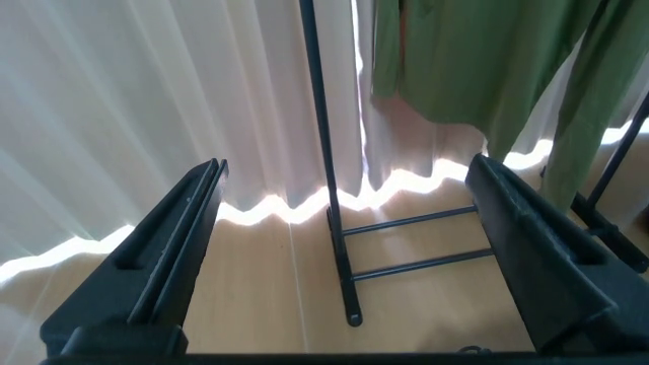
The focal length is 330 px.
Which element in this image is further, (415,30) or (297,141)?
(297,141)

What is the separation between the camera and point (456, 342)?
2.451 ft

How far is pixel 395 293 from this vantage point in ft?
2.777

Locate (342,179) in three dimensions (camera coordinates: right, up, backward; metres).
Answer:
(0.067, 0.007, -1.029)

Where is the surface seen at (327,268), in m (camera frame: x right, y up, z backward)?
(0.018, -0.240, -0.921)

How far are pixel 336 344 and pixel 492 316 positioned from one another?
37.8 cm

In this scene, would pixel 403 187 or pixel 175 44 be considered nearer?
pixel 175 44

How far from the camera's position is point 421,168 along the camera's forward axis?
105.5 centimetres

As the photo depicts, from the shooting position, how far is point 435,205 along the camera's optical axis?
3.370 ft

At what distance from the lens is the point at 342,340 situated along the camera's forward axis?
0.784 metres

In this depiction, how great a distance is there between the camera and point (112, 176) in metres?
0.921

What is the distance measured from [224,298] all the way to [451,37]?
2.742ft

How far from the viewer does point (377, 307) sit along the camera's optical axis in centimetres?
82.8

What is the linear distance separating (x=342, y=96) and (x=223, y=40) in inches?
12.08

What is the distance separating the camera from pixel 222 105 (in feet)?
2.708

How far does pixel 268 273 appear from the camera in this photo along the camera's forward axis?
938 mm

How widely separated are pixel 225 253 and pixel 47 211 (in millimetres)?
549

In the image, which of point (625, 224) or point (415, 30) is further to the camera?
point (625, 224)

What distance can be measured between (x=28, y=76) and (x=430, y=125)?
98.3cm

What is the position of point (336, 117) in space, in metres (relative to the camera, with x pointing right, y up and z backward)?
(0.041, 0.174, -0.881)

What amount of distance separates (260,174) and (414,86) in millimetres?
509
